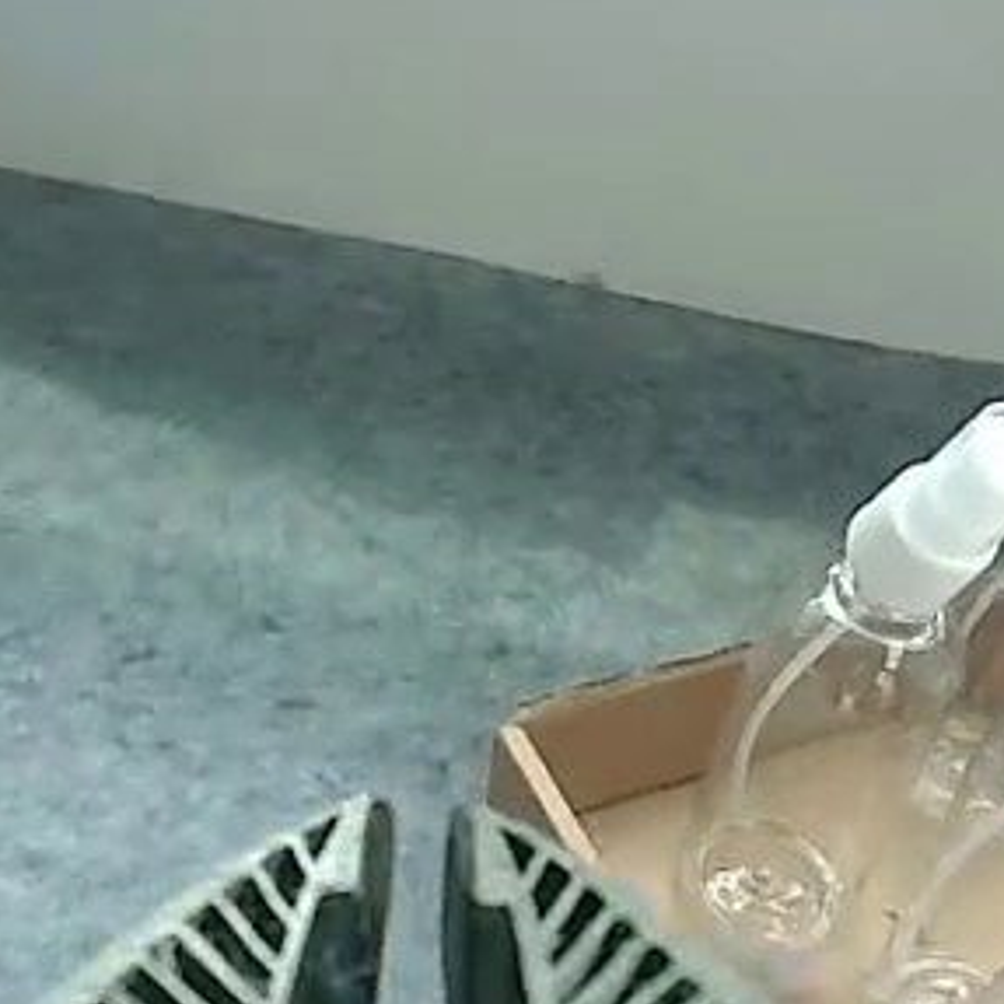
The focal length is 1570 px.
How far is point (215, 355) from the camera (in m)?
0.482
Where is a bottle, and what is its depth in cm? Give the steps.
Pixel: (865, 662)
Edge pixels: (774, 637), (938, 716)
Size in the image = √((938 − 774)² + (716 − 637)²) = 182 px
Real size ≈ 3.4 cm
Depth = focal length × real size ÷ size in the image = 1570 × 3.4 ÷ 182 = 29.3 cm
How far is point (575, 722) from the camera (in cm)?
34.6
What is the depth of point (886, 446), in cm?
49.2
